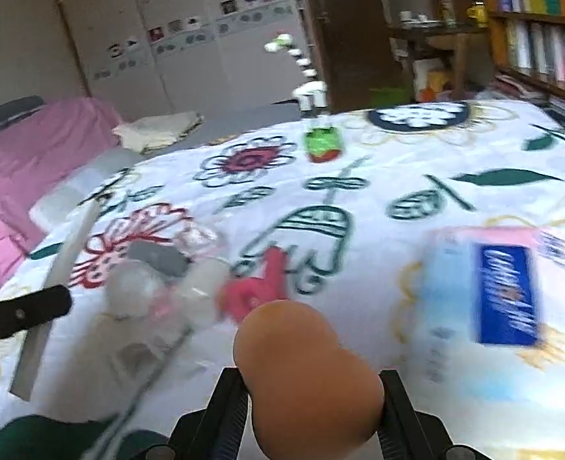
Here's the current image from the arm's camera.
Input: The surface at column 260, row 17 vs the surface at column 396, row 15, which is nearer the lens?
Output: the surface at column 260, row 17
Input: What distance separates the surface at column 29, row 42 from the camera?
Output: 2.84 m
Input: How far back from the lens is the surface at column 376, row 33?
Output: 4.72 m
